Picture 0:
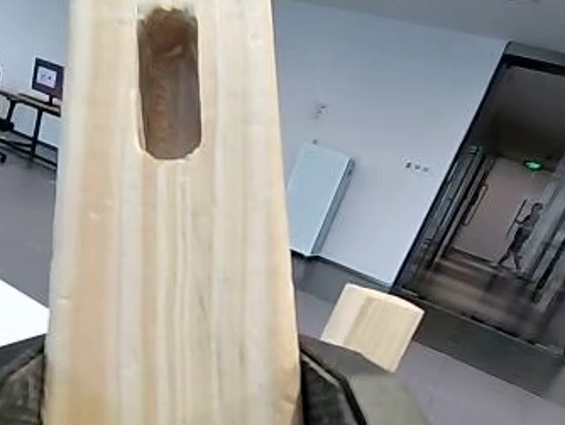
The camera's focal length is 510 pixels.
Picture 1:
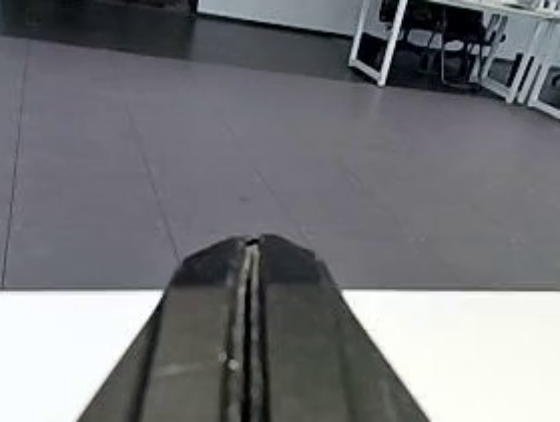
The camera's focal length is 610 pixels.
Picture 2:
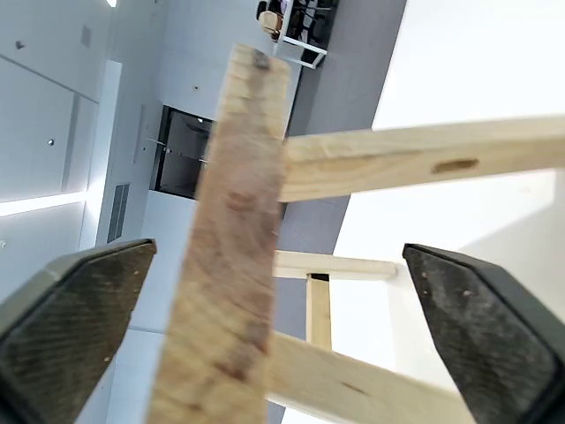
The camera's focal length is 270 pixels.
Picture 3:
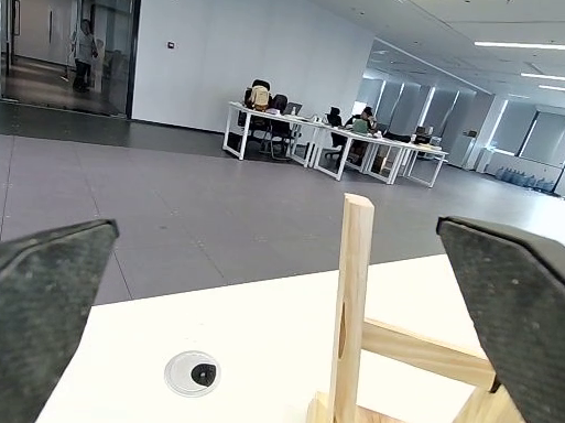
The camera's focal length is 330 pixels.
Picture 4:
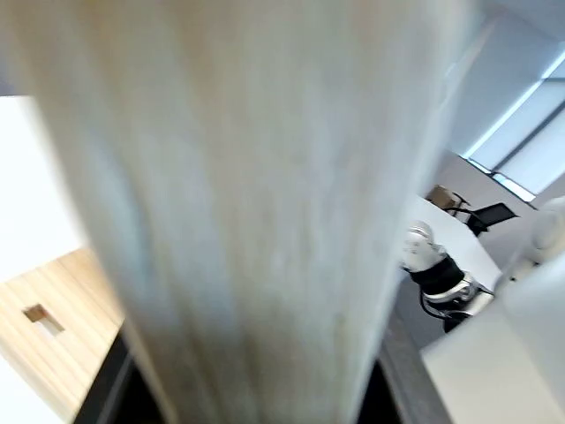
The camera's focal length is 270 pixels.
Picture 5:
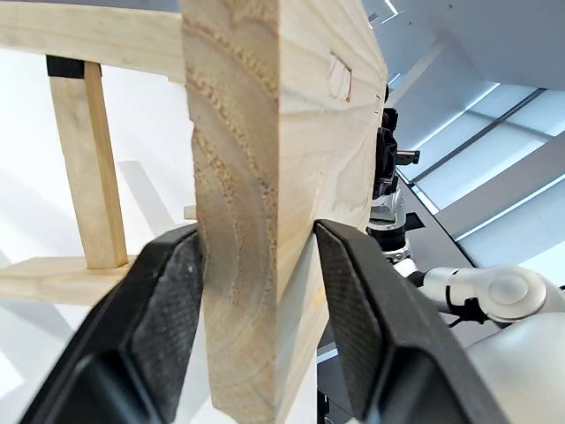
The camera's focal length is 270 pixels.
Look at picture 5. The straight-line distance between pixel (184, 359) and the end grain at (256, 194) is 0.054 m.
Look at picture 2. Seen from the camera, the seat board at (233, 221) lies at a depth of 0.069 m.
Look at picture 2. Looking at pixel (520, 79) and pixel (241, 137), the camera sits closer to pixel (241, 137).
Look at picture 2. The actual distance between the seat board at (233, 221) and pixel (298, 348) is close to 0.080 m.
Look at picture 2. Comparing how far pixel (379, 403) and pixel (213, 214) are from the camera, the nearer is pixel (213, 214).
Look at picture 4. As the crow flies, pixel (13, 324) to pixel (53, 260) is 0.091 m.
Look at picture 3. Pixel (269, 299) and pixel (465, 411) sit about 0.298 m from each other.
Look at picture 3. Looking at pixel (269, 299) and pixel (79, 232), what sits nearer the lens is pixel (79, 232).
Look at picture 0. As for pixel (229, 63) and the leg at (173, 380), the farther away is pixel (229, 63).
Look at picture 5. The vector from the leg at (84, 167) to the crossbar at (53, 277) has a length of 0.072 m.
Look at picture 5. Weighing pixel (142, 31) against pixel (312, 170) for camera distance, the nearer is pixel (312, 170).
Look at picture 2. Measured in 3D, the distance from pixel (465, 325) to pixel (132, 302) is 0.096 m.
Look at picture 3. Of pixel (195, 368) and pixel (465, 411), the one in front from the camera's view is pixel (465, 411).
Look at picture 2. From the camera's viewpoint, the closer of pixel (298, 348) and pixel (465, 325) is pixel (465, 325).
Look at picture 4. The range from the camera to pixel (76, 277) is 0.337 m.
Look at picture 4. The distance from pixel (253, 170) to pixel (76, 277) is 0.393 m.
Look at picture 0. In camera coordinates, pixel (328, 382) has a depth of 0.072 m.
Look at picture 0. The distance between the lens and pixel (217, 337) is 0.079 m.
